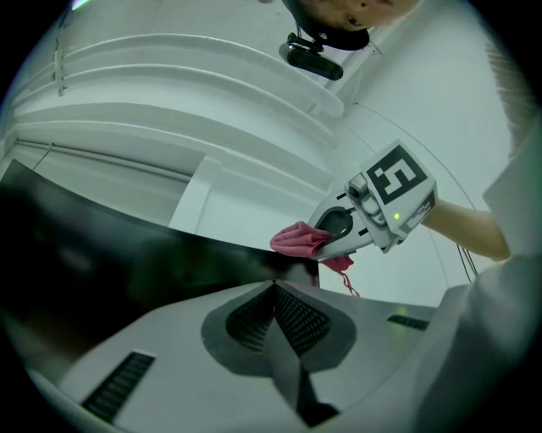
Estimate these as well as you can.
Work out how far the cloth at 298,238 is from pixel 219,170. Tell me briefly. Roughly 60.1 centimeters in a straight line.
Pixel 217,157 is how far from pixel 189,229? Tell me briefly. Close to 43.6 centimeters.
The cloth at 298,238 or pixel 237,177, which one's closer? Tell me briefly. The cloth at 298,238 is nearer.
